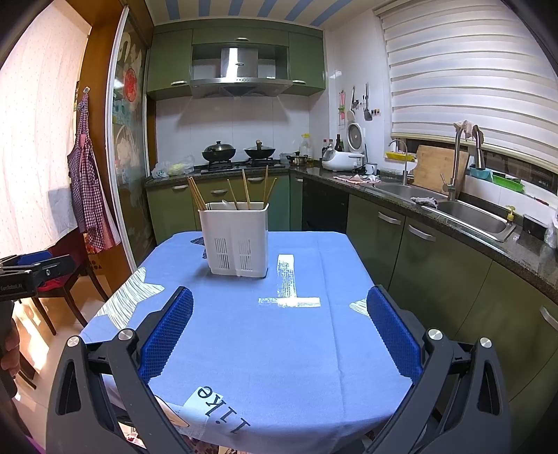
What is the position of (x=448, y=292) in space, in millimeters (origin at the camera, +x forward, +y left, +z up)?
(544, -590, -213)

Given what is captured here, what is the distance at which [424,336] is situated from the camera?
0.06 meters

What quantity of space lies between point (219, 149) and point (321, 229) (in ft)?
3.70

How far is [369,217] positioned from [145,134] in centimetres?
191.9

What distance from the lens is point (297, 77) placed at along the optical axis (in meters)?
1.70

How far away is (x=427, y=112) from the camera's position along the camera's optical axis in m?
1.02

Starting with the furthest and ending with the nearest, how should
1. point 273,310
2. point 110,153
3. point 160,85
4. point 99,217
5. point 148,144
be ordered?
point 148,144, point 160,85, point 99,217, point 110,153, point 273,310

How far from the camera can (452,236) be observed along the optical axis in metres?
0.53

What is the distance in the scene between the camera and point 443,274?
0.57m

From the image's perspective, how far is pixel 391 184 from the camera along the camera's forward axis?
1.11 m

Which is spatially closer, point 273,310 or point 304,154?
point 273,310

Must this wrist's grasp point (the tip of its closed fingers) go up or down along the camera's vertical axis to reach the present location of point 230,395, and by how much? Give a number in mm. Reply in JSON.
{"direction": "down", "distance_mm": 177}

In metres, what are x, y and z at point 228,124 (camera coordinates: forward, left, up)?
(2.034, 0.515, 1.117)

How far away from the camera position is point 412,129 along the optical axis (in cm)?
118.2

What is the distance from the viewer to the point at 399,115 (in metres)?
1.26

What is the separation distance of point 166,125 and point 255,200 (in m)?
1.27

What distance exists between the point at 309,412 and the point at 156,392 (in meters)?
0.21

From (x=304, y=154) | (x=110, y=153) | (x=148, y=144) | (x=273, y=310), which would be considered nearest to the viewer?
(x=273, y=310)

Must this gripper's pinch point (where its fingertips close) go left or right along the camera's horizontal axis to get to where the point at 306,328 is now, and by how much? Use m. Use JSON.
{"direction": "right", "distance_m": 0.048}

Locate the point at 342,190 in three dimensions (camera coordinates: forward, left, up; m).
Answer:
(1.146, -0.364, 0.221)

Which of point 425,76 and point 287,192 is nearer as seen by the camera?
point 425,76

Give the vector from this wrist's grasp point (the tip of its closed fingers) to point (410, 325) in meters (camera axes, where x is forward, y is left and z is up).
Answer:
(-0.060, -0.053, -0.002)

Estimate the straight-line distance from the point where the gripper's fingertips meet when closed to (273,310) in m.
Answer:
0.27

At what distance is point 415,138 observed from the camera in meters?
1.18

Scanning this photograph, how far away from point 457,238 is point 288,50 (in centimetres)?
213.1

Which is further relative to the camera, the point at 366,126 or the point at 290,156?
the point at 290,156

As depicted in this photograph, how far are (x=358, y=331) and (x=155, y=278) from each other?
463mm
